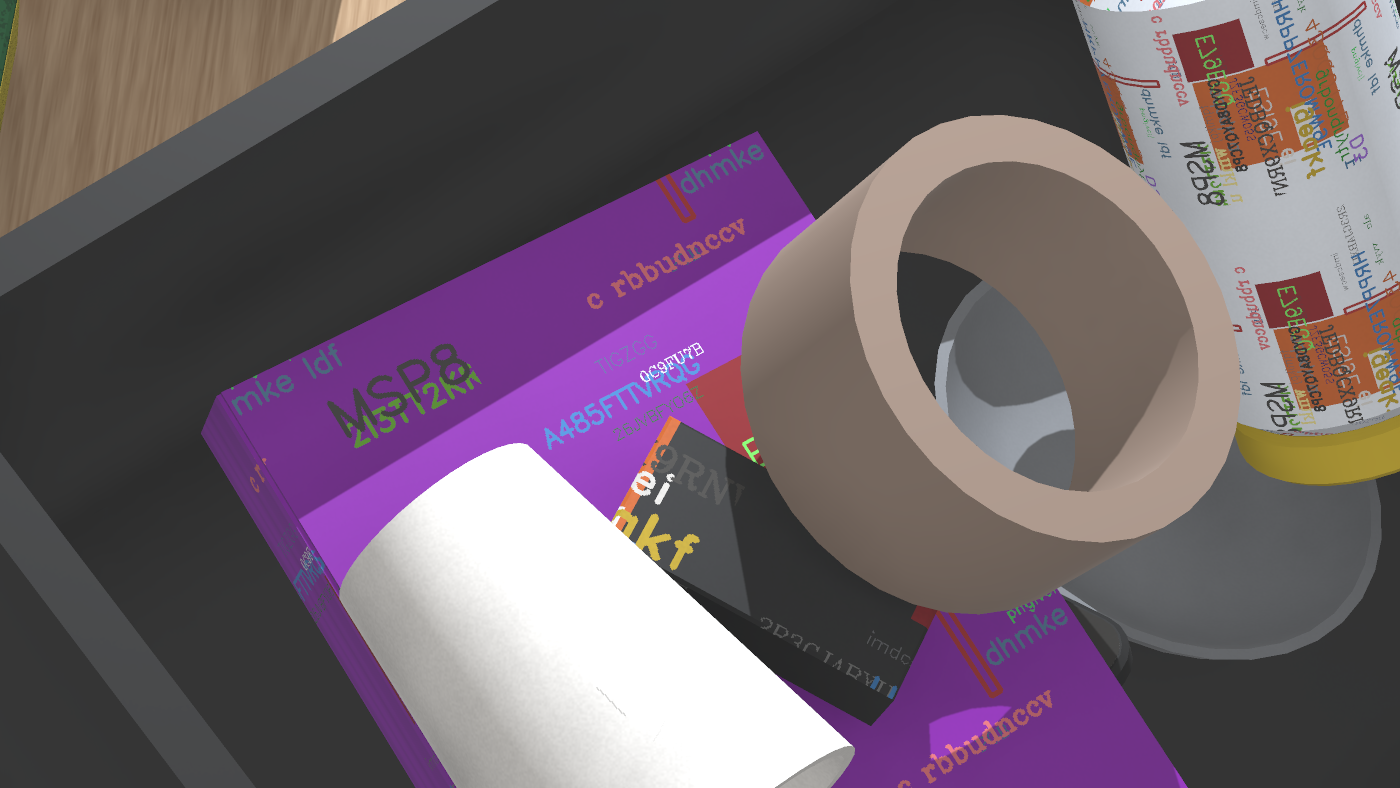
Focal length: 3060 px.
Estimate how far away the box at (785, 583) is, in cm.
66.3
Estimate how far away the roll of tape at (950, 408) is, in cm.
69.1
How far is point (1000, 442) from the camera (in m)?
0.781
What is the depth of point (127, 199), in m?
0.613
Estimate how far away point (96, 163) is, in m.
0.802
